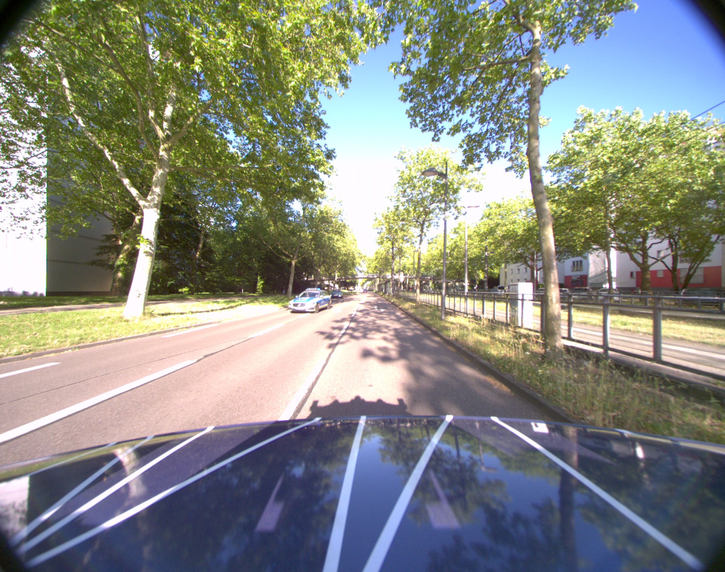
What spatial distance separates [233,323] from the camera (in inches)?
499

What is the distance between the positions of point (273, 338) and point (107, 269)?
26.7 m

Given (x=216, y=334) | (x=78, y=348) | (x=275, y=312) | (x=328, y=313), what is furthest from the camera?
(x=275, y=312)

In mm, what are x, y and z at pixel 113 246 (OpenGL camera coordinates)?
(-25186, 4265, -25564)

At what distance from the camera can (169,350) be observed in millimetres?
7355

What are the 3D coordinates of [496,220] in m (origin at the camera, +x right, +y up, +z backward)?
(14.30, 7.36, -27.42)

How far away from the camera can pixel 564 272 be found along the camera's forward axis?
51.1m

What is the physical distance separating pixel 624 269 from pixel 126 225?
63.2m

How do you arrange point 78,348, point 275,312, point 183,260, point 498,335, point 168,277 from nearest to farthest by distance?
point 498,335 → point 78,348 → point 275,312 → point 168,277 → point 183,260

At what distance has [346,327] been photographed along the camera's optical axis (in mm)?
11045

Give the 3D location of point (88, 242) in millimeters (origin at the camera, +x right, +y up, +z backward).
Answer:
(-28749, 4834, -26565)

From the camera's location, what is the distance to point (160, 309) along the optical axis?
14.1 m

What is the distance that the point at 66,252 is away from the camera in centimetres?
2448

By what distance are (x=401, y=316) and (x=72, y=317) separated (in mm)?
14133

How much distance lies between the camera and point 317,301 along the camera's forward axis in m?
16.8

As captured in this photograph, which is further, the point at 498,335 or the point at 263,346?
the point at 263,346

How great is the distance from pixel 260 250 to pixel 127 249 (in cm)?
2212

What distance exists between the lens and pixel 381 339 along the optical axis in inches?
324

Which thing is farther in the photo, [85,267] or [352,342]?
[85,267]

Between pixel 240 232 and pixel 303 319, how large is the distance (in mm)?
32444

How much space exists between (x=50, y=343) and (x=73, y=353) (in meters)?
1.02

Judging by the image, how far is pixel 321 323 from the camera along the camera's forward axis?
12.5 m

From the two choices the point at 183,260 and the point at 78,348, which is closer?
the point at 78,348
